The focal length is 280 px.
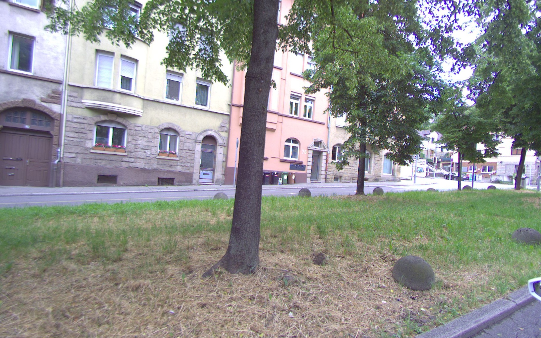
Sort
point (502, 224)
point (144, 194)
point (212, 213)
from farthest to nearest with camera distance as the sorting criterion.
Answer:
point (144, 194)
point (502, 224)
point (212, 213)

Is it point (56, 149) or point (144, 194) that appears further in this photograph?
point (56, 149)

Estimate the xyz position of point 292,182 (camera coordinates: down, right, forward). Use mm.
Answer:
(790, 1466, 20663)

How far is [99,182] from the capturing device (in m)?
15.1

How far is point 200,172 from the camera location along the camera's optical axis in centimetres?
1834

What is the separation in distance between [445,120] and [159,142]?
673 inches

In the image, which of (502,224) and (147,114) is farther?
(147,114)

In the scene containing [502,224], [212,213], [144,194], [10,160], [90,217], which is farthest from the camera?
[10,160]

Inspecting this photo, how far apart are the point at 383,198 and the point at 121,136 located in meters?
14.6

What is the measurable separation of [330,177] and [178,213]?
1893 cm

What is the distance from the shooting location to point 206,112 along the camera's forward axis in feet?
59.3

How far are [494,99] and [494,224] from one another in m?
11.4

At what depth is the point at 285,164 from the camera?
21445 mm

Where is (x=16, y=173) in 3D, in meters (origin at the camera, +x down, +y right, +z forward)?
(0.11, -12.74, 13.82)

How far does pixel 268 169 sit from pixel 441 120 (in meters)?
11.2

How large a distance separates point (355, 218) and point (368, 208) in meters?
1.40

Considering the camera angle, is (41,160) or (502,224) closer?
(502,224)

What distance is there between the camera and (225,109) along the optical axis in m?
18.7

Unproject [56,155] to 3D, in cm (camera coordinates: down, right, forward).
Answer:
(-76, -1110, 1423)

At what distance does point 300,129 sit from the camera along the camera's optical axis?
866 inches

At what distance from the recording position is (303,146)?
72.8 ft

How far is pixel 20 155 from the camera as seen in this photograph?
13.9 metres

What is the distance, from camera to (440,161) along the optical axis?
6471cm
